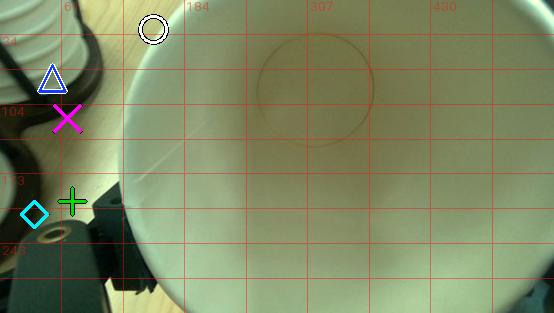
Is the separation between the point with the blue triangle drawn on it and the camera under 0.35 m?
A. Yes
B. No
A
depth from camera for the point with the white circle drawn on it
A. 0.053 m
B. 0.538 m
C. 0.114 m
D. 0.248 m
D
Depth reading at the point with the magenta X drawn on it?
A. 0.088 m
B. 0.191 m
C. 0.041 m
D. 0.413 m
B
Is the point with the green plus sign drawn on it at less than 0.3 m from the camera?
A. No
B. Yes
B
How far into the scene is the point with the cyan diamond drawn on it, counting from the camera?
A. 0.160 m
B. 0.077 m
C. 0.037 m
A
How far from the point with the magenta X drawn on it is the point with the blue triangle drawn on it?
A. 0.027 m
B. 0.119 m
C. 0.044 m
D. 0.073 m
A
